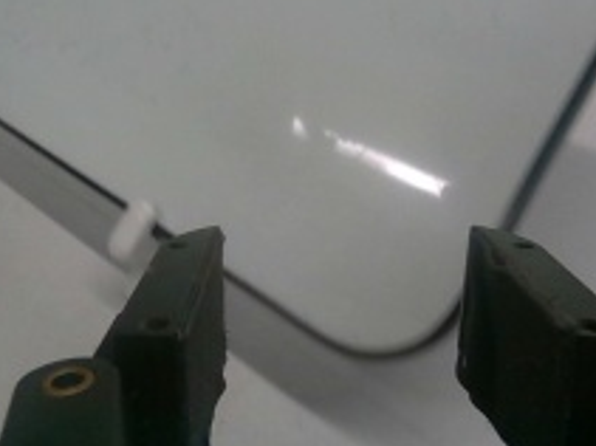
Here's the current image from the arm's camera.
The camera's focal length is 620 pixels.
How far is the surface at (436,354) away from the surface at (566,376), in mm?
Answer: 150 mm
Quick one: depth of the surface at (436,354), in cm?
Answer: 21.8 cm
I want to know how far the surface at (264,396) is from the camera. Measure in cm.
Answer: 20.7 cm
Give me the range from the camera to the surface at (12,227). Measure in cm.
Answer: 27.2 cm
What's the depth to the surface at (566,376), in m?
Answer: 0.071 m
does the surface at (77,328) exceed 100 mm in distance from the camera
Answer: yes
